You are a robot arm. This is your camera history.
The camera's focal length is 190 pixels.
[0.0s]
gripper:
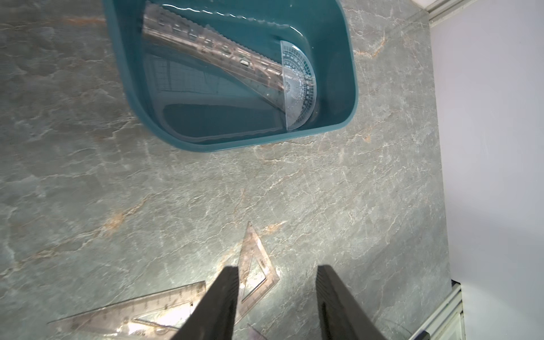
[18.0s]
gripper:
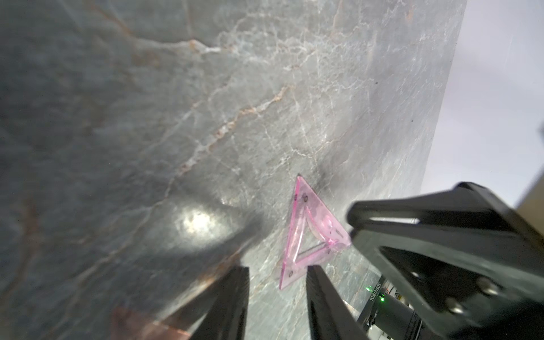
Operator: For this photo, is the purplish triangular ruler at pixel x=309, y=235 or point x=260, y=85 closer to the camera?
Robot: point x=260, y=85
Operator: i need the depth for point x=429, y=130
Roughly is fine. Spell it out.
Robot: thirty-seven centimetres
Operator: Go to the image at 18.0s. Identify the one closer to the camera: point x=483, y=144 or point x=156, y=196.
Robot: point x=156, y=196
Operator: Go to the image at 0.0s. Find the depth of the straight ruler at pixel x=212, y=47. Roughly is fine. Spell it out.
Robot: twenty-one centimetres
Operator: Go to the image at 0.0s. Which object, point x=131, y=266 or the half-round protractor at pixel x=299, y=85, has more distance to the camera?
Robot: the half-round protractor at pixel x=299, y=85
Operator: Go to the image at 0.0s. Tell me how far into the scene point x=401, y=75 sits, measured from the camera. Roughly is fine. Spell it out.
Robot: forty-two centimetres
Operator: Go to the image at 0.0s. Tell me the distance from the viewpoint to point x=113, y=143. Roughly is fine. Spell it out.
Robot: eighteen centimetres
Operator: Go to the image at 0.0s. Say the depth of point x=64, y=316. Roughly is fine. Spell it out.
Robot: sixteen centimetres
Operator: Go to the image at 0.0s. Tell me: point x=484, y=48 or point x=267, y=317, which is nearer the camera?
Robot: point x=267, y=317
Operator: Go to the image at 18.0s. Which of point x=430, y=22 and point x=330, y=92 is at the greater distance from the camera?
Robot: point x=430, y=22
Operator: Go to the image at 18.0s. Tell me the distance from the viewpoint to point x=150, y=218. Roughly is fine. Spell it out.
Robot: six centimetres
